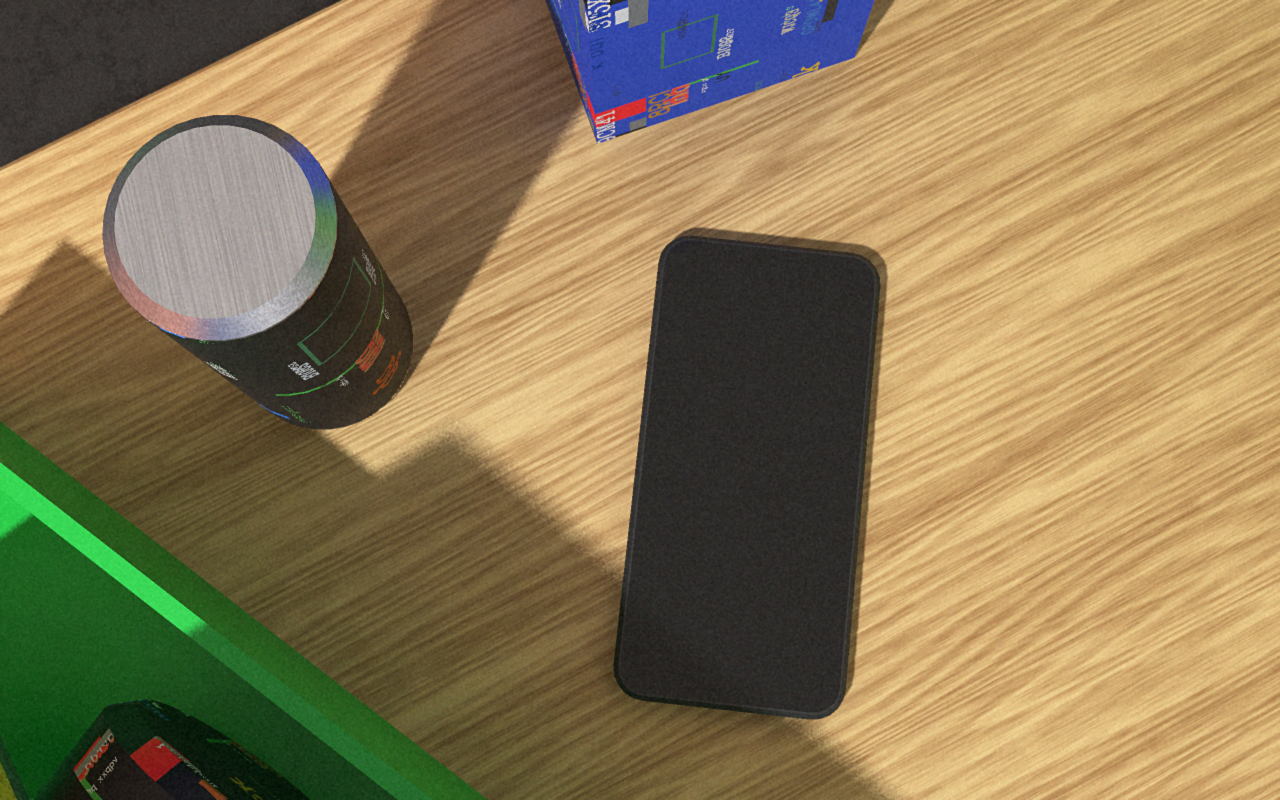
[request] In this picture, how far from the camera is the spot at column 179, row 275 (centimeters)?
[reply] 35.5
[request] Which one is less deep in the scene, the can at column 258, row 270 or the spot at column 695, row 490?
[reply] can at column 258, row 270
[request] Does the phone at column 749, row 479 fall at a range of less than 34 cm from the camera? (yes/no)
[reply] No.
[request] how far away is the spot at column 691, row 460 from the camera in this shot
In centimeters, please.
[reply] 47.4
